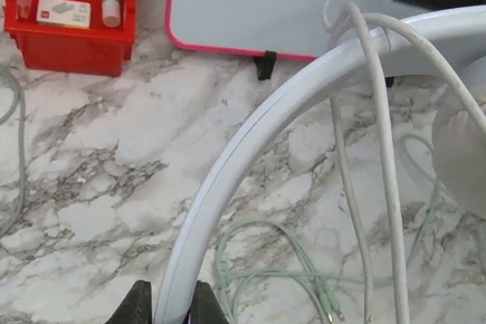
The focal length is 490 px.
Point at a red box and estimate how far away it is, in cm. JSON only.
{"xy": [89, 50], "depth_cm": 48.3}
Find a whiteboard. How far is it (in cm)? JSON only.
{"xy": [244, 0], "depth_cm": 51.5}
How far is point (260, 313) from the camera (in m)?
0.50
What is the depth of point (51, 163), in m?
0.49
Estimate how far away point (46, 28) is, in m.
0.45
